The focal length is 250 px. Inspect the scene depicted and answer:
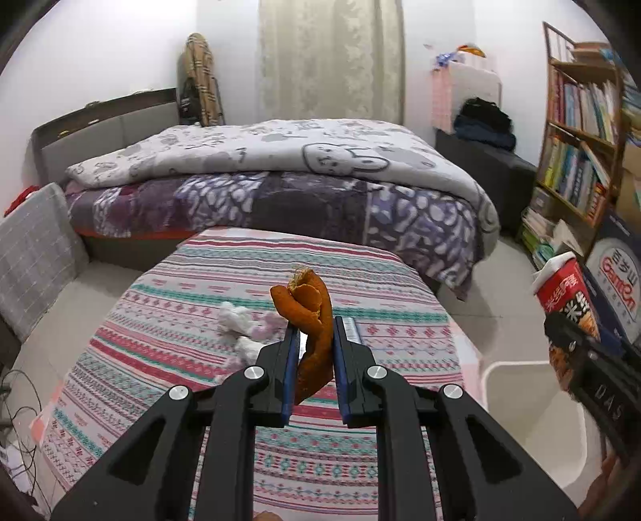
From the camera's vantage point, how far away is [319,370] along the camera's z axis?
9.9 cm

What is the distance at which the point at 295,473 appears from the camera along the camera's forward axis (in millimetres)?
184

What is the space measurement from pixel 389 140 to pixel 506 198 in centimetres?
64.6

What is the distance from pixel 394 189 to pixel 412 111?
6.775 feet

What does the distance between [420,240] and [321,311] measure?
45.1 cm

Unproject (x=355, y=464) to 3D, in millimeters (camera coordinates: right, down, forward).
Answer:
(41, 204, 191)

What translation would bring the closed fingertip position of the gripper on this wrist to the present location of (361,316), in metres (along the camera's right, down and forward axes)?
(0.067, 0.039, 0.216)

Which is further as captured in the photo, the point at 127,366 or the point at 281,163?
the point at 281,163

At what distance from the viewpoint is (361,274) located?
0.42 metres

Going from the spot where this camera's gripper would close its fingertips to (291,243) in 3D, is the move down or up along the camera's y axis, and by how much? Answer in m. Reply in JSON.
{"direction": "up", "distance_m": 0.079}

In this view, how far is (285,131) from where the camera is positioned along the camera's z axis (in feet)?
3.62

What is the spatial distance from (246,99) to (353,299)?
2.65 m

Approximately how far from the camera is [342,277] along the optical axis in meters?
0.41

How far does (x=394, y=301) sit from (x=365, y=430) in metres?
0.21

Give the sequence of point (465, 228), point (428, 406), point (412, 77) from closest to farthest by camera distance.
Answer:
point (428, 406)
point (465, 228)
point (412, 77)

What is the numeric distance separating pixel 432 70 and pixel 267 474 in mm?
2698

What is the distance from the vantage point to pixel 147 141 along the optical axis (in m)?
1.27

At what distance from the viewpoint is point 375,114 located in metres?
2.02

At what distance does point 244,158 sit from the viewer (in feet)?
1.99

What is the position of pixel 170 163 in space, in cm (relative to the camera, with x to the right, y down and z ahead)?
(-49.2, -34.6, 67.8)

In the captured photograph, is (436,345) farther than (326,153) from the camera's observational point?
No

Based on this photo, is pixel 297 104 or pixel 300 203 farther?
pixel 297 104

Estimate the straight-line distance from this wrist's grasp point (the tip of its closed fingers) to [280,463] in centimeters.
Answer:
18.5

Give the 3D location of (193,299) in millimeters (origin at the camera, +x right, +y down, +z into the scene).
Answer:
(-207, 58, 380)

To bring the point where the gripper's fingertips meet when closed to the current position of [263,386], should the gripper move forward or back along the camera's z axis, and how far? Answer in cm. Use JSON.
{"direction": "back", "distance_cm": 5.8}

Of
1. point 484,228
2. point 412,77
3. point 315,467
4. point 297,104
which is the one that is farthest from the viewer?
point 297,104

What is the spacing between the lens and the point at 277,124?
1387 mm
